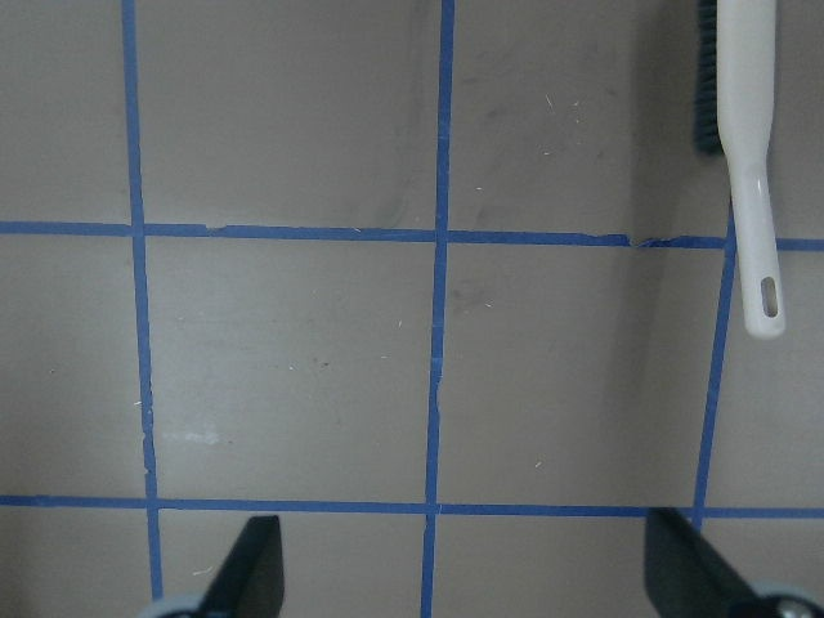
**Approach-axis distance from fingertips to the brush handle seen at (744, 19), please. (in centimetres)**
27.5 centimetres

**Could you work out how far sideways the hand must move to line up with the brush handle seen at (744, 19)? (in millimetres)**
Right by 212 millimetres

